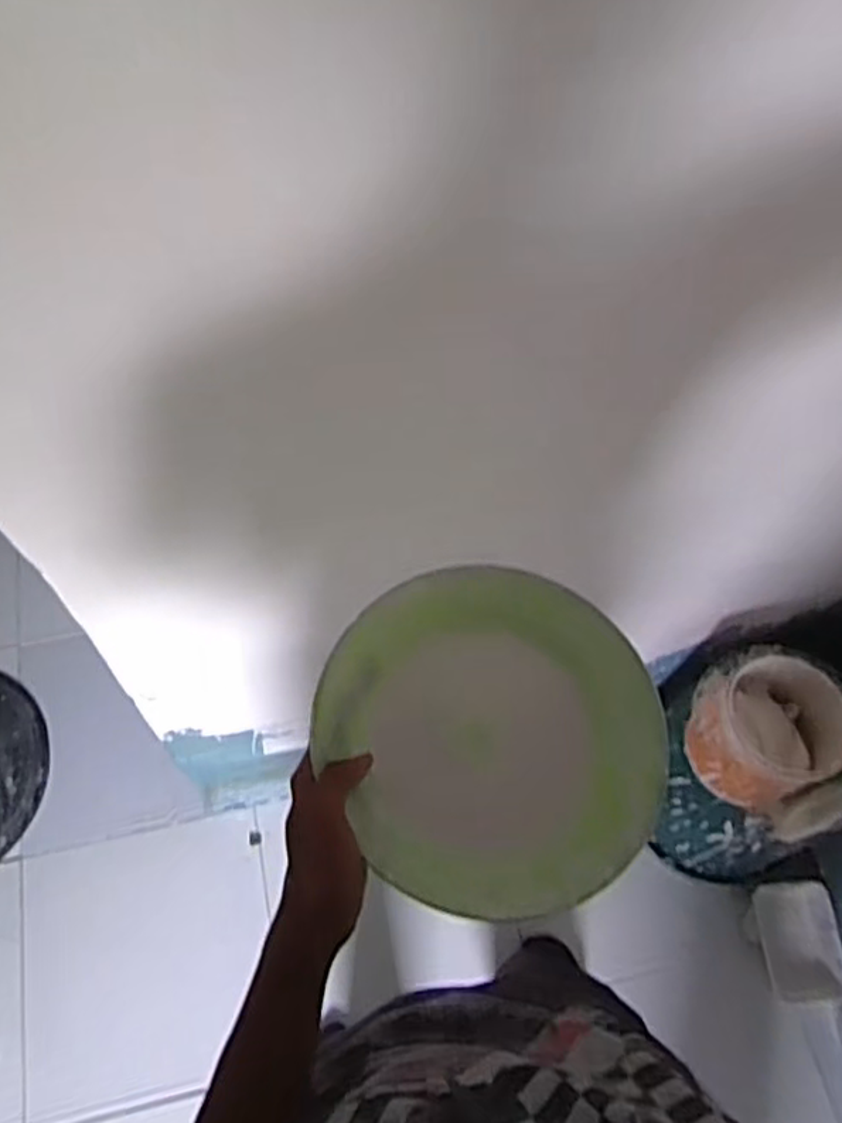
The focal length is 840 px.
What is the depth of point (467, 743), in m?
0.516
